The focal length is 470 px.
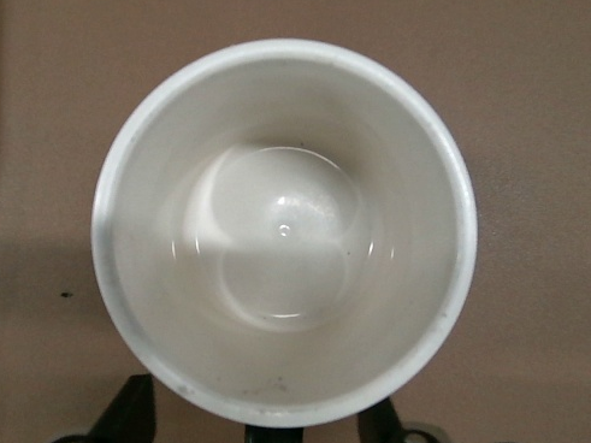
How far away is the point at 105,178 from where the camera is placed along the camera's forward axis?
4.74 inches

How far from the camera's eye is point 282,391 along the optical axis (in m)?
0.127

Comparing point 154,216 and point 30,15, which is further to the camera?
point 30,15

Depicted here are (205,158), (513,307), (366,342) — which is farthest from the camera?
(513,307)

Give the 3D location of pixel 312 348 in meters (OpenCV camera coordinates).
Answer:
(0.006, 0.046, 0.167)

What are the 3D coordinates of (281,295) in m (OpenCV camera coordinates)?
(-0.006, 0.031, 0.198)

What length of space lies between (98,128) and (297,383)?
0.148m

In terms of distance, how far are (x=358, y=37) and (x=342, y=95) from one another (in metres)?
0.087

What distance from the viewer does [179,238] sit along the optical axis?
0.617 feet

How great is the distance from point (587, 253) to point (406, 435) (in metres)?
0.144

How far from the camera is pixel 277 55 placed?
0.125 m

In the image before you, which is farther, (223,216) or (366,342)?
(223,216)

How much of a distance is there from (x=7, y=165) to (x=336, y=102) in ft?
0.519

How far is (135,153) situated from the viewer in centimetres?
12.5

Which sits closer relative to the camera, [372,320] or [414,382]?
[372,320]

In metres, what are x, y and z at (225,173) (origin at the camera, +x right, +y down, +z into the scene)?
(-0.030, -0.020, 0.200)

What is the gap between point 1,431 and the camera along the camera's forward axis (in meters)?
0.203

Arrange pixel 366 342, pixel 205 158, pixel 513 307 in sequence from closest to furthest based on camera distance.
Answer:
pixel 366 342 < pixel 205 158 < pixel 513 307

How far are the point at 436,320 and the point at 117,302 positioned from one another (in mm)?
81

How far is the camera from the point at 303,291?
19.8cm

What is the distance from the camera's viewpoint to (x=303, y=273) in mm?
199

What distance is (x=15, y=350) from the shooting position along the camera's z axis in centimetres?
20.5

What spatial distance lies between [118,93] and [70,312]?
0.101 m
